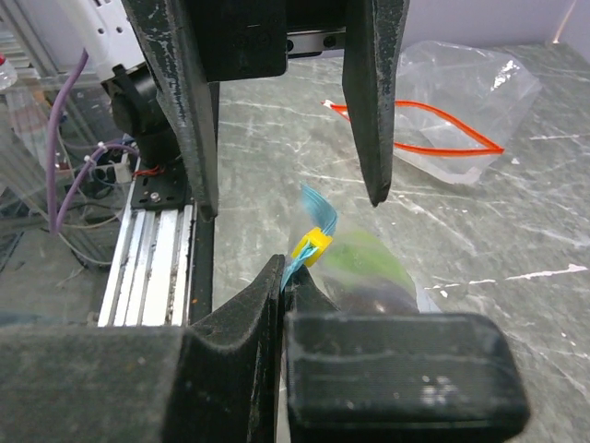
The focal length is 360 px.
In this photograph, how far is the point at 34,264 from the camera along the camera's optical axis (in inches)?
40.80

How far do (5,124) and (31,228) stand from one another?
45.7 cm

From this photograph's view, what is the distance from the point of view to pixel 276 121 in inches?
23.12

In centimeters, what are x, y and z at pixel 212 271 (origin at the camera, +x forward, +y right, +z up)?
(42.2, -10.4, -6.1)

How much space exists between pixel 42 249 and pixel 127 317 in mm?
891

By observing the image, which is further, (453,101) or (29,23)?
(29,23)

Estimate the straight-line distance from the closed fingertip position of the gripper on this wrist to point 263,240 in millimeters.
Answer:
299

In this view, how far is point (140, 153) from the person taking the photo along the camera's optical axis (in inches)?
19.46

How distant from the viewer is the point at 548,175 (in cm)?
50.5

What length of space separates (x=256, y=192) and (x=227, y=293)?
15.1cm

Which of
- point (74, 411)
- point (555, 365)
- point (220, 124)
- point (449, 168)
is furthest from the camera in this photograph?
point (220, 124)

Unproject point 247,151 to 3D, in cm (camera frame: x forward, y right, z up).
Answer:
(54.4, -8.2, 10.0)

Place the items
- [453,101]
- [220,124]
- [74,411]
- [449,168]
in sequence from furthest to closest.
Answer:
[220,124] → [453,101] → [449,168] → [74,411]

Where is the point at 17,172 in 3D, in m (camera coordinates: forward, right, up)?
(0.881, -0.700, 0.115)

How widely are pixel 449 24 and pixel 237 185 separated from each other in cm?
55.6

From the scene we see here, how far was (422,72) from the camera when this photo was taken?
55.3 cm

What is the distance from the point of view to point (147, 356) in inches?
1.26

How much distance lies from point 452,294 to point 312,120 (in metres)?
0.34

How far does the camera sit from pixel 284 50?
0.16 meters

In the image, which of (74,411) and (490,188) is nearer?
(74,411)

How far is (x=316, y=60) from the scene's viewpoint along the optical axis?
701mm

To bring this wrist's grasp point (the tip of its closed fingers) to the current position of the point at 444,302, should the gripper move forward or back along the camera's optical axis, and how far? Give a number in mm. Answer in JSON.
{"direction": "forward", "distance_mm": 242}

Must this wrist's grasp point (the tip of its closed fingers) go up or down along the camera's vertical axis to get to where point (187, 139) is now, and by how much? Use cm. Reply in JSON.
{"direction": "up", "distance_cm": 4.2}

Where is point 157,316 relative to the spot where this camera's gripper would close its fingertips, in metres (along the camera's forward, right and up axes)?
(0.236, -0.151, -0.087)

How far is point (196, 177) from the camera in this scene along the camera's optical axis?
11.8 centimetres

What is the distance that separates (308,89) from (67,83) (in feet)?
1.23

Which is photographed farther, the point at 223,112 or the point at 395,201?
the point at 223,112
